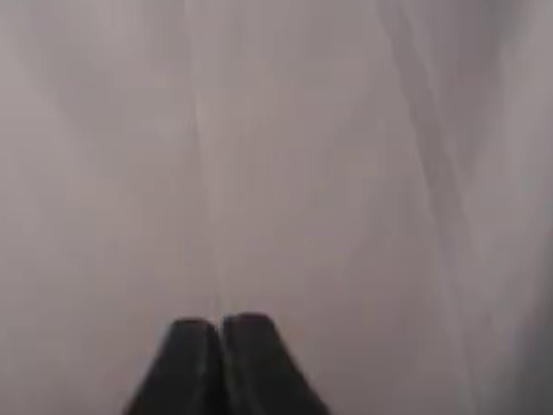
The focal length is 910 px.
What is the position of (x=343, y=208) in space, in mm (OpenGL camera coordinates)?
(59, 0, -825)

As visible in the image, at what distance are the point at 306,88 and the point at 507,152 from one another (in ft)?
0.62

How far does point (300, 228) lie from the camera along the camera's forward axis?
0.83 meters

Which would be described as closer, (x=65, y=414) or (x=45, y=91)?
(x=45, y=91)

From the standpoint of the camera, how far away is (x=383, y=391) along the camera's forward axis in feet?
2.91

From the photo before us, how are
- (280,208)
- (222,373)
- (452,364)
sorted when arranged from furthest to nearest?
(452,364), (280,208), (222,373)

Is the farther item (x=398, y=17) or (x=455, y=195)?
(x=455, y=195)

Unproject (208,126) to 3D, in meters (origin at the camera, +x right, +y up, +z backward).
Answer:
(-0.060, 0.070, -0.791)

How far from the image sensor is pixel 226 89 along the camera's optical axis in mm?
782

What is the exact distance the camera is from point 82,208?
809 millimetres

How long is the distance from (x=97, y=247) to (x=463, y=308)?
34.1cm

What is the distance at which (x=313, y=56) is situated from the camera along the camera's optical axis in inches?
30.60

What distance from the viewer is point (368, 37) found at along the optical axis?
77.5 centimetres

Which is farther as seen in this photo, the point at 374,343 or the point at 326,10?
the point at 374,343

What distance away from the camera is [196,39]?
0.77 metres

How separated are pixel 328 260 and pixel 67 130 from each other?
0.26 meters

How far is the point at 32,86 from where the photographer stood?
0.77 metres

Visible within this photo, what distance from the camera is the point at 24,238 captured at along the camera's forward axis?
81.5 cm

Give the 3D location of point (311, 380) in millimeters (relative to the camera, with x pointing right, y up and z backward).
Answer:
(32, -162, -877)

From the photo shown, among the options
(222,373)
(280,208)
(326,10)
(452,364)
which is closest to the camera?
(222,373)

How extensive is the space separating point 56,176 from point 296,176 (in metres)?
0.21

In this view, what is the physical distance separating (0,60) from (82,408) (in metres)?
0.34

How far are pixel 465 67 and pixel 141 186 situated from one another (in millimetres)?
300
